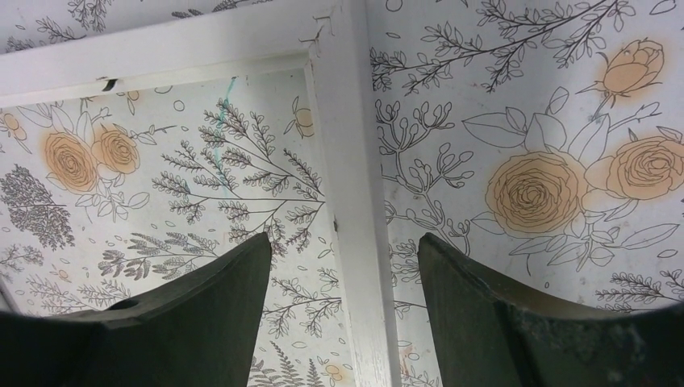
A string stretched from the surface at column 323, row 63 to the surface at column 62, row 74 would measure 5 inches.
Measured in 3D, the distance from the surface at column 334, row 240 to the surface at column 320, row 362 is 4 inches.
The scene depth at the surface at column 621, row 49 is 5 inches.
